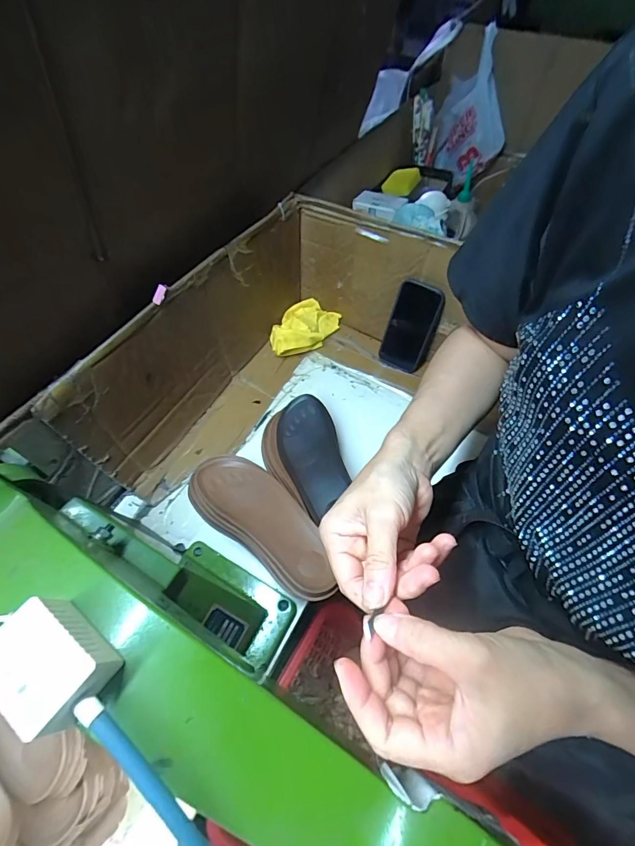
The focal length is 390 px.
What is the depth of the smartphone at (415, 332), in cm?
72.1
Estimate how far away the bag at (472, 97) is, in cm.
99.3
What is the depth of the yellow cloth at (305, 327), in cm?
80.2
